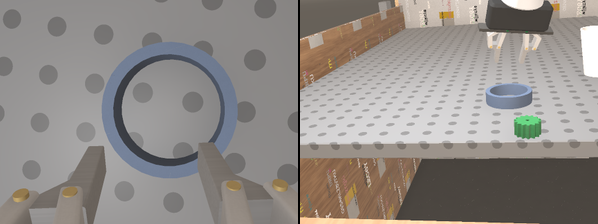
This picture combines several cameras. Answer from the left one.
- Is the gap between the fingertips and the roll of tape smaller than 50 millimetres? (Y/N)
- N
